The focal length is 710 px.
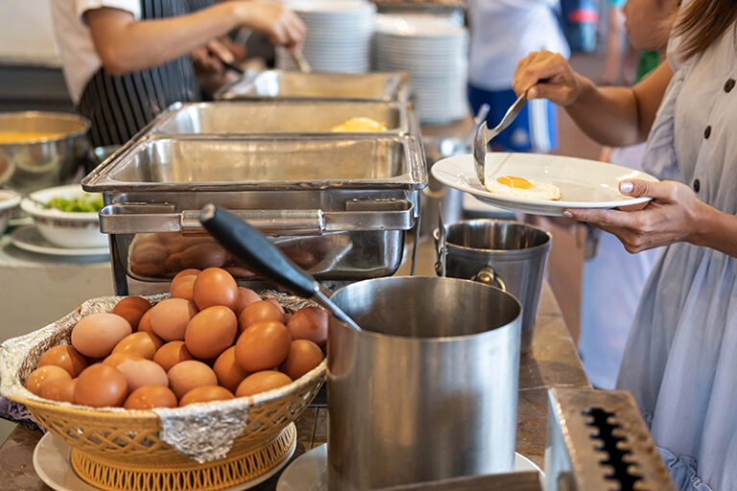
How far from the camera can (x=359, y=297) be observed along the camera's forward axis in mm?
691

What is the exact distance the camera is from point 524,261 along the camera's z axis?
1005 millimetres

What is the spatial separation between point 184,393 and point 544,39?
3.50m

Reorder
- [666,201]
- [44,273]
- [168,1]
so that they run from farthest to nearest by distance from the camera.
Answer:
[168,1] → [44,273] → [666,201]

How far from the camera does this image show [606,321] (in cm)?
206

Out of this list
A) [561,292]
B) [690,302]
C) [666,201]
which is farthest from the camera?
[561,292]

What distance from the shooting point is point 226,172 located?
1.19 metres

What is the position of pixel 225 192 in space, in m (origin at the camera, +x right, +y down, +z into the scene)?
(-0.18, -0.07, 0.88)

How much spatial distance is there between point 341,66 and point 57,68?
1.40 meters

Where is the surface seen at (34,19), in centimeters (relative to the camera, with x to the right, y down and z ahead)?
(-156, -106, 333)

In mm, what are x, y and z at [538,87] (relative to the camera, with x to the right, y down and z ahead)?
(295, -273, 1230)

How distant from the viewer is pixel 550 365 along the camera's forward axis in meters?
1.03

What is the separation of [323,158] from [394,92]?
79cm

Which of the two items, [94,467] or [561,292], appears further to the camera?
[561,292]

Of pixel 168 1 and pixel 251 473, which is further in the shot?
pixel 168 1

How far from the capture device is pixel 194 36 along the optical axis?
1.70 metres

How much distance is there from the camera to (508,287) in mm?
1005

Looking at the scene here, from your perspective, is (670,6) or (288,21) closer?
(670,6)

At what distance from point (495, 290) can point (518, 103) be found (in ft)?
1.66

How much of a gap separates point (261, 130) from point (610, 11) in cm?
684

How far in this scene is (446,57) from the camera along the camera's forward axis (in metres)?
2.55

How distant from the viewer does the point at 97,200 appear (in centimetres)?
150

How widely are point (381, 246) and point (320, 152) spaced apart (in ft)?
1.15
